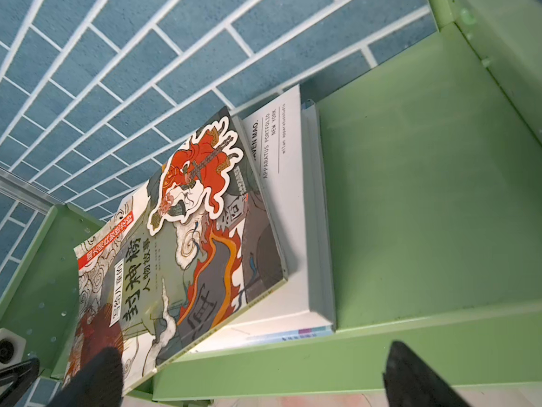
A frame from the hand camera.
Which of the red-green beast book @ x=190, y=236 or the large white book @ x=291, y=226 could be slid left, as the camera sees it, without getting any closer to the other?
The red-green beast book
A lid slides in horizontally and hides the large white book @ x=291, y=226 only after hiding the red-green beast book @ x=190, y=236. From which side of the image does it enter: right or left?
Left
